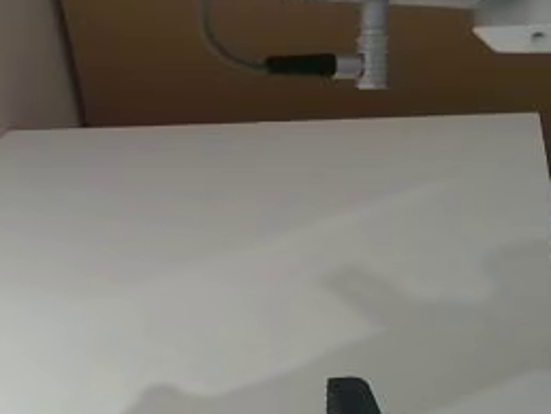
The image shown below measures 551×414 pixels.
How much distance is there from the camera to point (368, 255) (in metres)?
0.593

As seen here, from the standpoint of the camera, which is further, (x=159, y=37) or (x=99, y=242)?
(x=159, y=37)

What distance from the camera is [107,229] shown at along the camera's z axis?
0.651 m

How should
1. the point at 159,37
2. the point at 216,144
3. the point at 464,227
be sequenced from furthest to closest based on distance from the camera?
1. the point at 159,37
2. the point at 216,144
3. the point at 464,227

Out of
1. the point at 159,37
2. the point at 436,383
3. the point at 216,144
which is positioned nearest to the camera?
the point at 436,383

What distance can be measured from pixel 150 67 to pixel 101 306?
40.3 cm

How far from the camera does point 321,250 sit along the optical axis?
603mm

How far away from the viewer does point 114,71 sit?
908mm

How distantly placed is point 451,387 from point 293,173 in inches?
11.42

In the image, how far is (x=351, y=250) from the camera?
60.0 cm

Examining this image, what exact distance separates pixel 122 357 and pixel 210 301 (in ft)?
0.243

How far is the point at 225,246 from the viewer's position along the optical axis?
0.617 m

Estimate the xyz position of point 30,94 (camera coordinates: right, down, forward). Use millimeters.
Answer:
(-267, -122, 888)

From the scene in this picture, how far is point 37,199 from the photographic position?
706mm

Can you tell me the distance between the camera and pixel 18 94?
857 millimetres

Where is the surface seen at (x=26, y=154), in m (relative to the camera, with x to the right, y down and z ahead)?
(-0.243, -0.051, 0.796)

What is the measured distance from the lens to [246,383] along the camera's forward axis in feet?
1.564

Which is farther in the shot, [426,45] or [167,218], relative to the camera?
[426,45]

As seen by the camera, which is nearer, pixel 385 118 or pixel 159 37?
pixel 385 118

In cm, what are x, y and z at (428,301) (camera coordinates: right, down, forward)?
(9.0, 5.7, 53.9)

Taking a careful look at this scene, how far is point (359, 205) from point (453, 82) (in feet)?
0.768

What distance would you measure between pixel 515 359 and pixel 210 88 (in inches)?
19.57

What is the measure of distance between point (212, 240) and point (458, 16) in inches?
13.41
